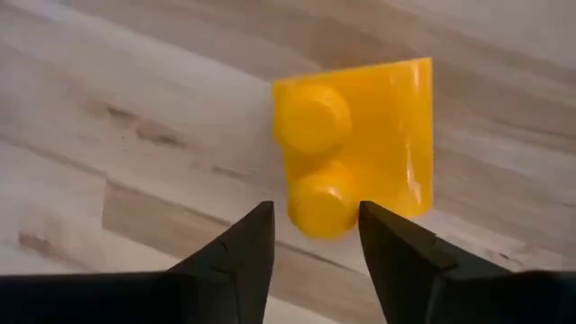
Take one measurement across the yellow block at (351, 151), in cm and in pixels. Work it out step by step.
Physical size ~ 5.8 cm
Endpoints: (284, 161), (433, 140)
Apparent size = sqrt((433 - 284)**2 + (161 - 140)**2) = 150 px
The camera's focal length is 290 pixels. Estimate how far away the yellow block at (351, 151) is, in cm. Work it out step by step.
Distance from the camera = focal length * physical size / apparent size = 290 * 5.8 / 150 = 11.2 cm
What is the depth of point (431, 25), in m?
0.13
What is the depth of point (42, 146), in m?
0.18
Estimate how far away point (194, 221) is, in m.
0.19
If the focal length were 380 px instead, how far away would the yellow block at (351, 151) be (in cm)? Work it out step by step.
Distance from the camera = focal length * physical size / apparent size = 380 * 5.8 / 150 = 14.7 cm
